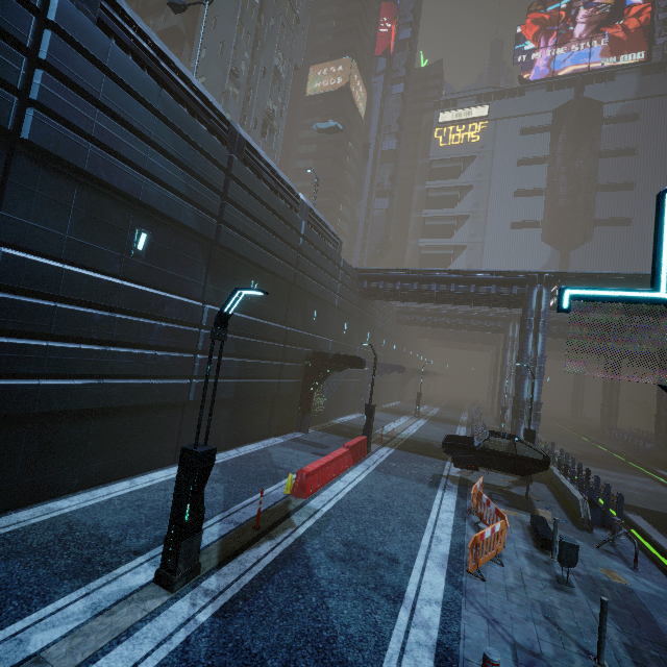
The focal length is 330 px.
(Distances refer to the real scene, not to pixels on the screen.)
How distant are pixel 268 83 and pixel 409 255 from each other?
4236cm

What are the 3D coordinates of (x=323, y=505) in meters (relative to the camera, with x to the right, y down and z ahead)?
(-0.31, 5.37, 10.39)

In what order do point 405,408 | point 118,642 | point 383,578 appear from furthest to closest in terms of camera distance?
point 405,408, point 383,578, point 118,642

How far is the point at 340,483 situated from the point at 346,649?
23.9ft

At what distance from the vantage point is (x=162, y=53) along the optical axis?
1045cm

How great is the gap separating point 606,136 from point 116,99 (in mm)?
75659

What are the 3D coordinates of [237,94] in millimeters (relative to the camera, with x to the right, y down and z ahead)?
(-9385, -23286, 32469)

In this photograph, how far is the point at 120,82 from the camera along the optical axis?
29.4ft

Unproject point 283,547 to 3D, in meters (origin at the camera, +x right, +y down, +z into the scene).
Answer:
(-1.17, 5.05, 7.87)

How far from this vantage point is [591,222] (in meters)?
57.4

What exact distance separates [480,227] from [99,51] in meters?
65.0

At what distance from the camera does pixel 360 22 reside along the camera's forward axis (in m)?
60.8

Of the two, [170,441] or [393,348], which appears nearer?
[170,441]

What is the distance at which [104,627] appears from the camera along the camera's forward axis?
508 cm

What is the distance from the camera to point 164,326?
10859 millimetres

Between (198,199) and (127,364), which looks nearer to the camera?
(127,364)

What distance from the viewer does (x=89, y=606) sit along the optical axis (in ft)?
17.9

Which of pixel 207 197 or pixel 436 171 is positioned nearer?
pixel 207 197

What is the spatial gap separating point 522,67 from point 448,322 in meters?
59.4

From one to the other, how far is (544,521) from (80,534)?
12740mm

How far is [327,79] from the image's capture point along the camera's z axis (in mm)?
59625

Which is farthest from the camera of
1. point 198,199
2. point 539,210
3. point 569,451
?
point 539,210

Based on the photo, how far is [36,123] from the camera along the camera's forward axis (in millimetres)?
7379
